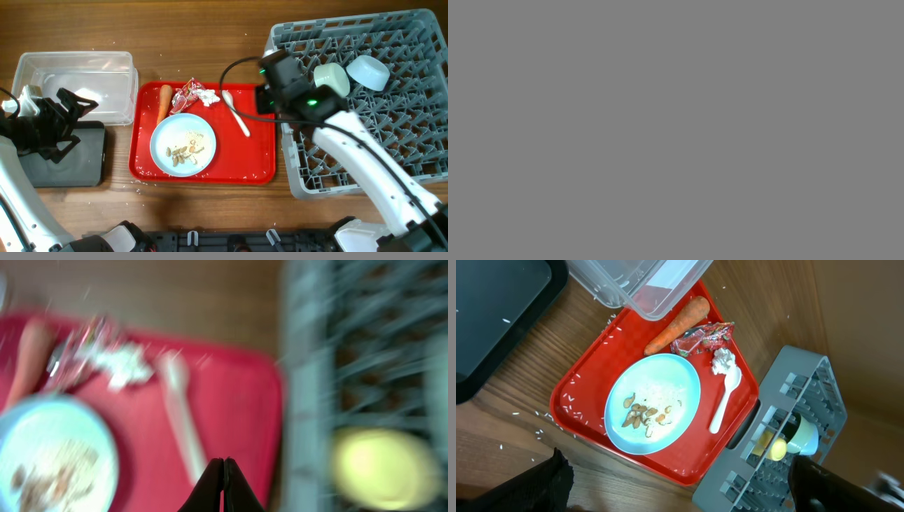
**Left or right of the gripper: the shallow black rectangular tray near (491, 323)?**
left

**Would the hand remain short of the shallow black rectangular tray near (491, 323) following a 0.3 m forward move along its axis?**
no

**As viewed from the wrist camera, by how much is the shallow black rectangular tray near (491, 323) above or below the gripper's line?**
0.028 m up

